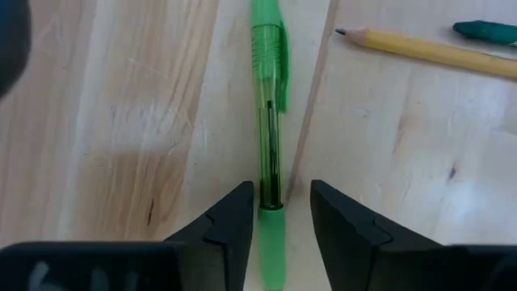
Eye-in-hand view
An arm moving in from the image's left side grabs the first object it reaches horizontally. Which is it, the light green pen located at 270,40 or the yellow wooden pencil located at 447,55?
the light green pen
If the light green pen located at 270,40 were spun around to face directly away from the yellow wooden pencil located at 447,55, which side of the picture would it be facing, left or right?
left
